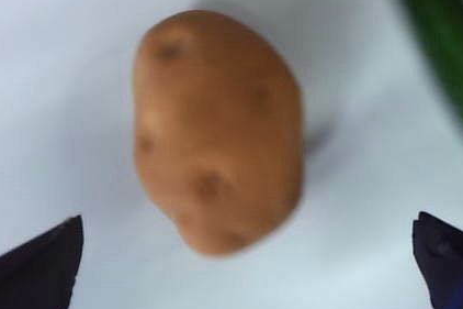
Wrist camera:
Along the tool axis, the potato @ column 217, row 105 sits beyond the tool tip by 3.5 cm.
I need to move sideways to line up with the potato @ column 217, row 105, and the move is 1.0 cm left.
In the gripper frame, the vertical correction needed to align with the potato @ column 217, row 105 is 2.4 cm up.
